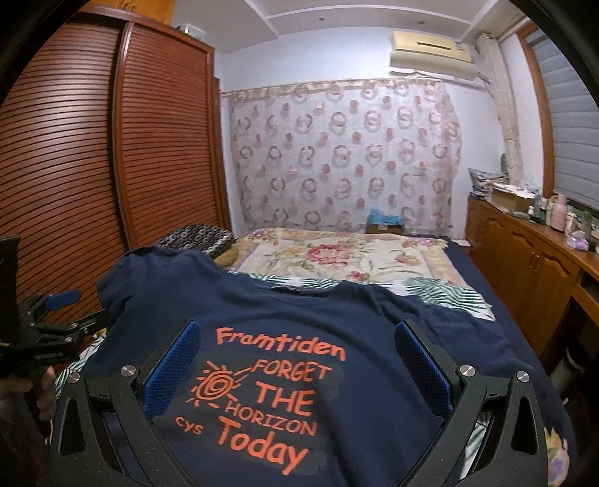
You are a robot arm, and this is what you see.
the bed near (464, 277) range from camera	0.906 m.
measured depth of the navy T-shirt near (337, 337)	0.307 m.
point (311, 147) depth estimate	2.007 m.
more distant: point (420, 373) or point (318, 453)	Point (318, 453).
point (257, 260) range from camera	1.221 m.
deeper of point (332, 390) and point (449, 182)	Point (449, 182).
